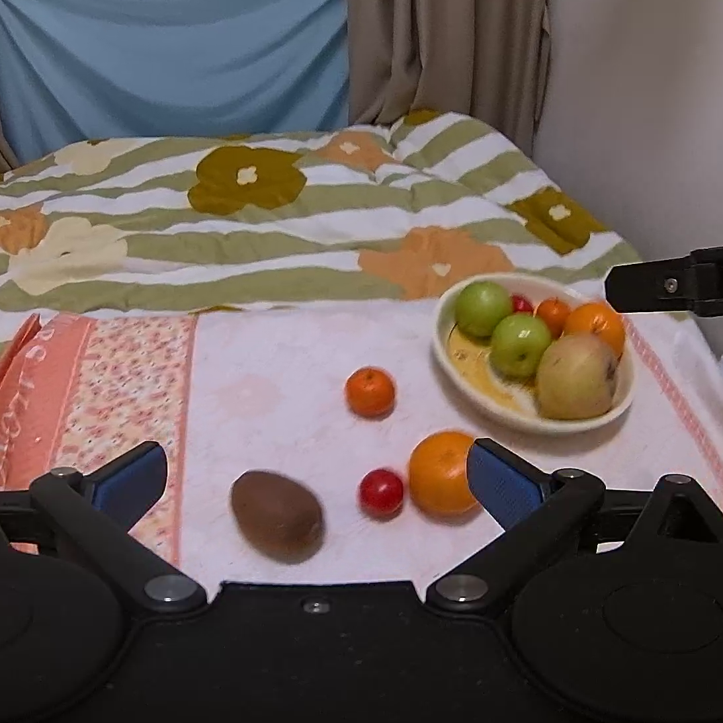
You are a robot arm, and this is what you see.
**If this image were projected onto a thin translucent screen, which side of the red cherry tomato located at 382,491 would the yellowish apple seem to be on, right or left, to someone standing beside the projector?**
right

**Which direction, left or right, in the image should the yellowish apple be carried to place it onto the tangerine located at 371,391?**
left

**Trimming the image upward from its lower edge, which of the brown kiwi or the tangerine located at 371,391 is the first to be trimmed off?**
the brown kiwi

